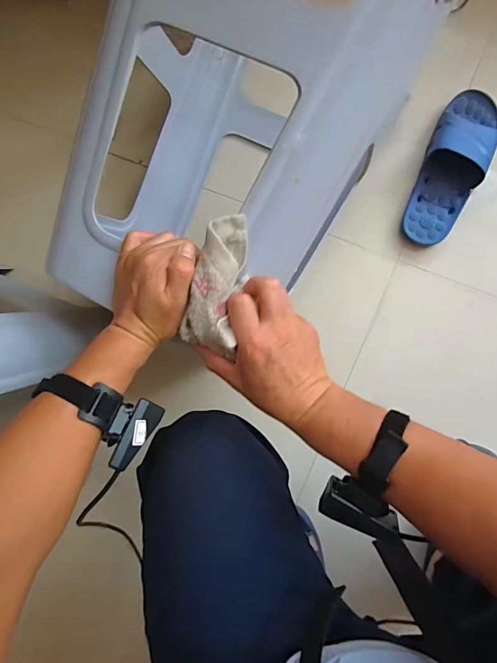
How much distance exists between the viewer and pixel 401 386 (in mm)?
747

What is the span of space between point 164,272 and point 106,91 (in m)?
0.238

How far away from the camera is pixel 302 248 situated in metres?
0.473

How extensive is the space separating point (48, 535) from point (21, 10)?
102.7cm

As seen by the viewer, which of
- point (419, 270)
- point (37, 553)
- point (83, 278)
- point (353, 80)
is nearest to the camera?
point (37, 553)

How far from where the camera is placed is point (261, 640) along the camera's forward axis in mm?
408

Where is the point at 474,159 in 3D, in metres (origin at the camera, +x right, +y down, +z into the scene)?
(0.363, -0.279, 0.628)

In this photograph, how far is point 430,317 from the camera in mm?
724

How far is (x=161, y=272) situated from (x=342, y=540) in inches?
23.37

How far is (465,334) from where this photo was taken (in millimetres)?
712

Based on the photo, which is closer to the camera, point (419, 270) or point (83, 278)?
point (83, 278)

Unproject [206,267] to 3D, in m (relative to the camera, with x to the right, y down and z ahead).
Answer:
(-0.041, -0.066, 0.401)

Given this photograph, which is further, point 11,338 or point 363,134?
point 11,338

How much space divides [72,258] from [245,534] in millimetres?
366

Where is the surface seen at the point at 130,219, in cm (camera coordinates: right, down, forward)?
(-21.0, -20.4, 71.5)

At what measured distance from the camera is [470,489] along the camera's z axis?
12.58 inches

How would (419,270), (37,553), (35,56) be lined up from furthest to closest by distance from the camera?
(35,56) > (419,270) > (37,553)

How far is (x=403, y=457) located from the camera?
35.0 centimetres

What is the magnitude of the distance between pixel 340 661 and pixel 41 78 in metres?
1.148

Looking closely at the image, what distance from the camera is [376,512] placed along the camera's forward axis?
37.8 cm

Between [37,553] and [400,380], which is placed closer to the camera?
[37,553]

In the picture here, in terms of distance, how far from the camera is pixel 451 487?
0.327 metres

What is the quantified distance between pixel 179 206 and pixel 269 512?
1.809 feet
